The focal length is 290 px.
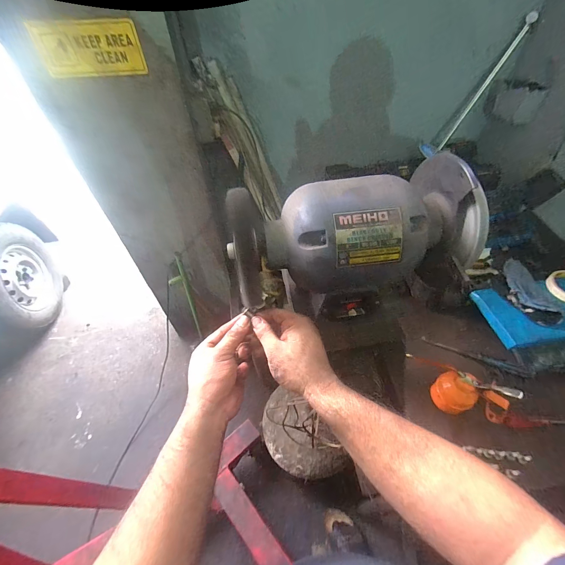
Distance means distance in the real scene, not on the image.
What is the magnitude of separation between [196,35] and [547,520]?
3.859 ft

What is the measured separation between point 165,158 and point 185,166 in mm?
65

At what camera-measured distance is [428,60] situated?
1.145m

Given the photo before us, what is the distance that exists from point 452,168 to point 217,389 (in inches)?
14.91

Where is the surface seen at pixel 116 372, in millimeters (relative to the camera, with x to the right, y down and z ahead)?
(-1001, 545, 1770)

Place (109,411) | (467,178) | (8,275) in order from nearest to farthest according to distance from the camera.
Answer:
(467,178), (109,411), (8,275)

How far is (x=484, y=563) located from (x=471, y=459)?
0.249ft

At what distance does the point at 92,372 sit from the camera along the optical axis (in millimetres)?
1814

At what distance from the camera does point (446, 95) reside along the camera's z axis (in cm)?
114.7

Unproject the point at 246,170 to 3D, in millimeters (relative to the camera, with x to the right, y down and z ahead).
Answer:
(-135, -424, 1112)

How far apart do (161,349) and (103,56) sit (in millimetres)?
1530

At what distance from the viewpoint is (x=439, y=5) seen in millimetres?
1065

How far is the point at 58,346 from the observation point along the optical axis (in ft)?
6.422

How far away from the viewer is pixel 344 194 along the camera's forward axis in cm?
33.0

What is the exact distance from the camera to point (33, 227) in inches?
81.99

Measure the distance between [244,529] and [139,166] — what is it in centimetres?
128.0

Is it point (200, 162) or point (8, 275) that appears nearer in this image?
point (200, 162)

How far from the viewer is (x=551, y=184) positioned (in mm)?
930

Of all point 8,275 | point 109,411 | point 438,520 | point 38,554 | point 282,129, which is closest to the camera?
point 438,520

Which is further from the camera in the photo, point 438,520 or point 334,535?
point 334,535

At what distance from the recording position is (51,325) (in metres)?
2.097

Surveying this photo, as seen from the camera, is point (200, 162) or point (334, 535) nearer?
point (200, 162)

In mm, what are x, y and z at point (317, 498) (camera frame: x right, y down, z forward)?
(143, 892, 1207)
